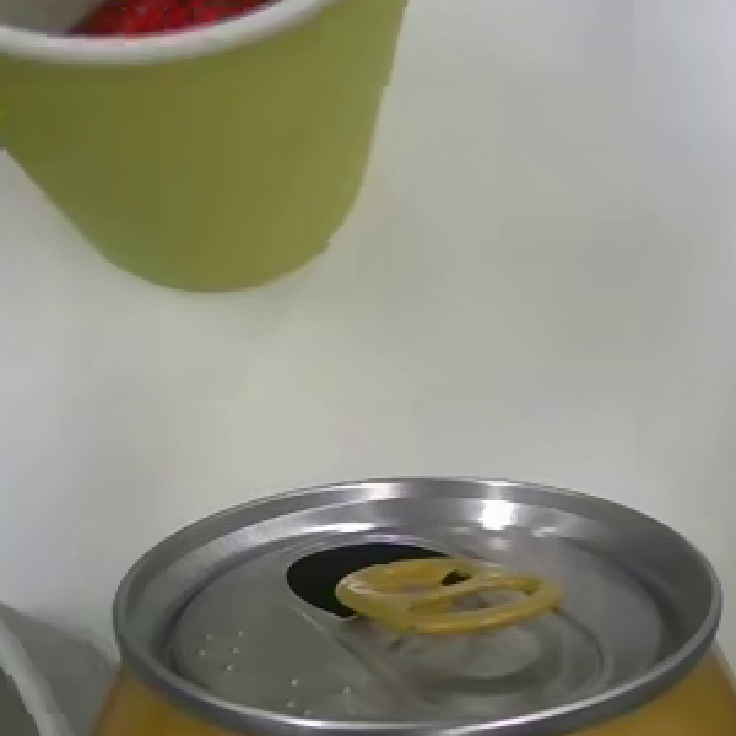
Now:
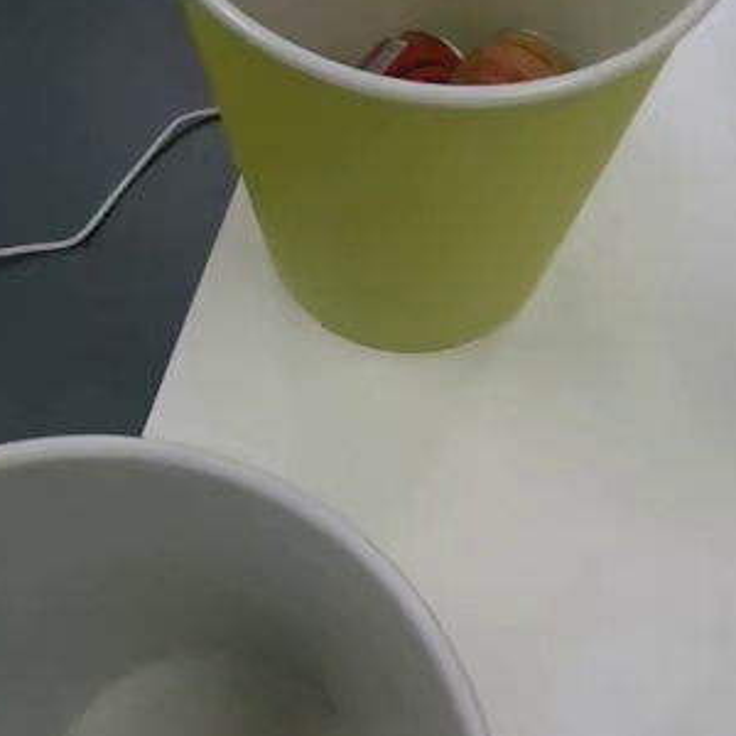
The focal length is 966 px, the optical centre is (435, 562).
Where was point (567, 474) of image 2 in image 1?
[372, 433]
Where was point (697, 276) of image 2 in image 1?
[527, 212]
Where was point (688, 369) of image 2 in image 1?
[509, 317]
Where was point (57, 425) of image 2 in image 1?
out of view
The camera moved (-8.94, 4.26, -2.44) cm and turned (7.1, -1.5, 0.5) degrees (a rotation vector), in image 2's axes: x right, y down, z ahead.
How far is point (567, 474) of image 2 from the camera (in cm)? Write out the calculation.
Match in image 1: (372, 433)
Lens distortion: small
Without the rotation = (372, 433) rotated by (-7.1, 1.5, -0.5) degrees = (397, 554)
Shift in x = 397 - 567 = -170 px
Pixels from centre = 397 - 435 = -38 px
Depth = (focal length × move right - pixels from centre × move ahead) / shift = (966 × (-8.94) - (-38) × (-2.44)) / (-170) = (-8636.04 - 92.72) / (-170) = -8728.76 / (-170) = 51.3 cm
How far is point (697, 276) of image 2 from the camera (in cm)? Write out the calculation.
Match in image 1: (527, 212)
Lens distortion: small
Without the rotation = (527, 212) rotated by (-7.1, 1.5, -0.5) degrees = (546, 341)
Shift in x = 546 - 697 = -151 px
Pixels from centre = 546 - 435 = 111 px
Depth = (focal length × move right - pixels from centre × move ahead) / shift = (966 × (-8.94) - 111 × (-2.44)) / (-151) = (-8636.04 - (-270.84)) / (-151) = -8365.2 / (-151) = 55.4 cm
